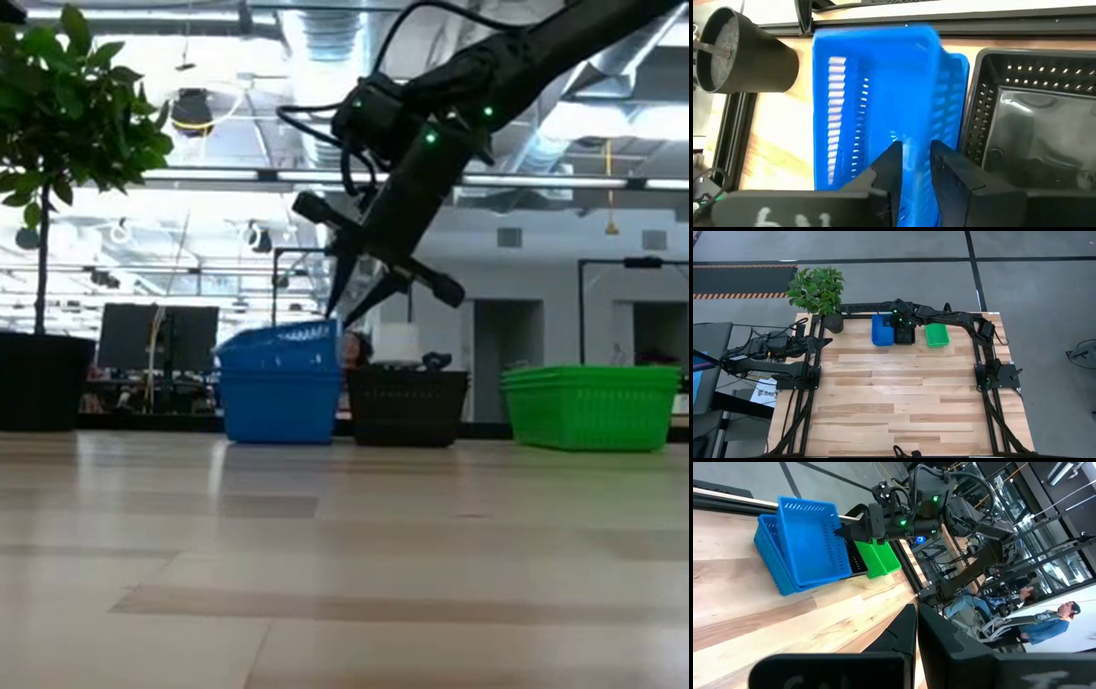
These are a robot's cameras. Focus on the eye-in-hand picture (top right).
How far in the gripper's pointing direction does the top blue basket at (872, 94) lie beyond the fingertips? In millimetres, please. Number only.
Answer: 98
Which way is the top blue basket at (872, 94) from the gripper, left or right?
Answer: left
